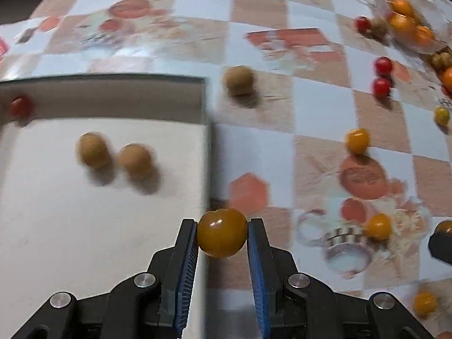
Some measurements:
If the brown fruit at pixel column 238, row 79 is towed to the left on screen, is it being pulled toward the red cherry tomato at pixel column 382, row 65?
=> No.
If someone behind the camera can't find the red cherry tomato at pixel column 382, row 65, should I say check to the right or left of the brown fruit at pixel column 238, row 79?
=> Right.
